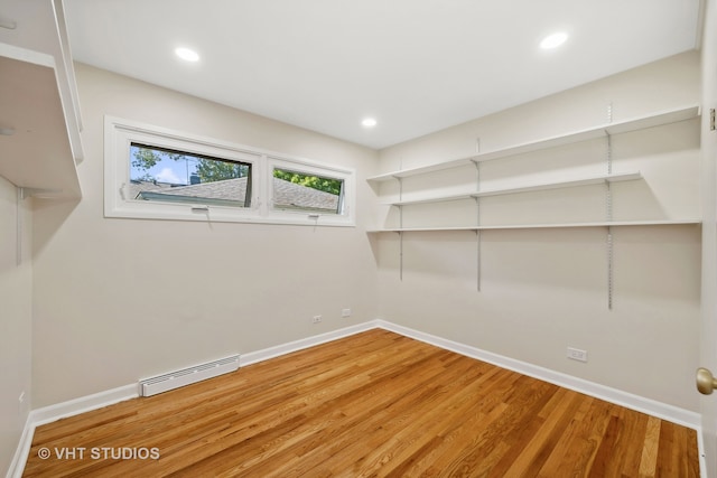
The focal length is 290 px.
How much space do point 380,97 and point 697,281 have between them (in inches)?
110

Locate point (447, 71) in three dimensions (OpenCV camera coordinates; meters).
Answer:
(0.72, -1.35, 2.35)

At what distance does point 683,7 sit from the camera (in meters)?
1.71

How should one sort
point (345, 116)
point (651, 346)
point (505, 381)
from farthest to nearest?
point (345, 116) > point (505, 381) > point (651, 346)

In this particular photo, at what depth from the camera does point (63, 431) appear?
6.39 ft

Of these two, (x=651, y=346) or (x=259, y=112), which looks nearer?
(x=651, y=346)

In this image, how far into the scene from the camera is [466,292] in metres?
3.29

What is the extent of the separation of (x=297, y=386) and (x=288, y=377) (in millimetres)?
198

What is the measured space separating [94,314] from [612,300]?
406 centimetres

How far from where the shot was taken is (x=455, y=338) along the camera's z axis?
3.39 meters

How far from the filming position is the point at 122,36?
1939 millimetres

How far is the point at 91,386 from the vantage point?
222 centimetres

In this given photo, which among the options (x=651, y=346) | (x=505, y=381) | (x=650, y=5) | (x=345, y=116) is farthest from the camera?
(x=345, y=116)

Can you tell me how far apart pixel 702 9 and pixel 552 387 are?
2775 millimetres

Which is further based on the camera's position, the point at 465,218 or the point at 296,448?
the point at 465,218

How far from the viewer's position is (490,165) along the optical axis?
3139mm

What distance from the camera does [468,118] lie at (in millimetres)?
3242

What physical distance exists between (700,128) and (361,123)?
2.76m

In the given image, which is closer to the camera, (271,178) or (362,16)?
(362,16)

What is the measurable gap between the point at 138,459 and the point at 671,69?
441cm

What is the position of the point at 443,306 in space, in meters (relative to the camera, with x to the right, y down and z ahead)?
(1.02, 0.81, 3.52)

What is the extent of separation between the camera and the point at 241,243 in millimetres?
2990

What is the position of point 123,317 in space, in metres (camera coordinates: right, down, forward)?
(-1.89, 0.63, 2.35)
